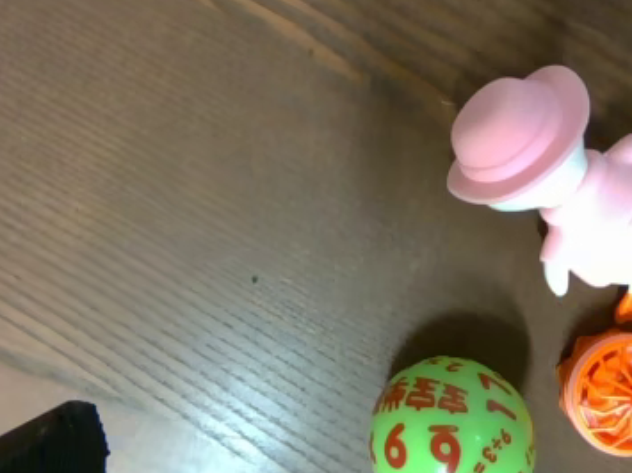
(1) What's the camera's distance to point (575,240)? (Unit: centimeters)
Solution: ~22.6 cm.
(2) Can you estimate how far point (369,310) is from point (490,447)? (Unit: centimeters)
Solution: ~8.6 cm.
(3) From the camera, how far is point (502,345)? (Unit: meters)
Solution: ~0.262 m.
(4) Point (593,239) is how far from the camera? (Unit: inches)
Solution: ~8.7 in.
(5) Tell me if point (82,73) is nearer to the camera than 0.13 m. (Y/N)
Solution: N.
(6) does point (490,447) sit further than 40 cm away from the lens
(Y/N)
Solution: N.
